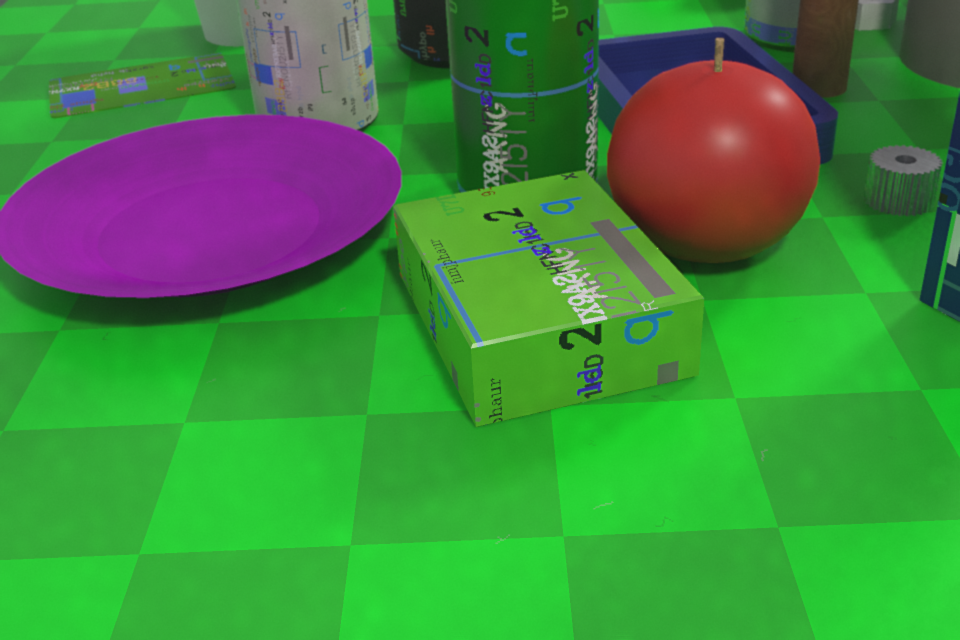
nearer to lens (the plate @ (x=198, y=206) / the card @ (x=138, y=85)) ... the plate
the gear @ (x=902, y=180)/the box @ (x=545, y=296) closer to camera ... the box
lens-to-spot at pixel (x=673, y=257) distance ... 380 millimetres
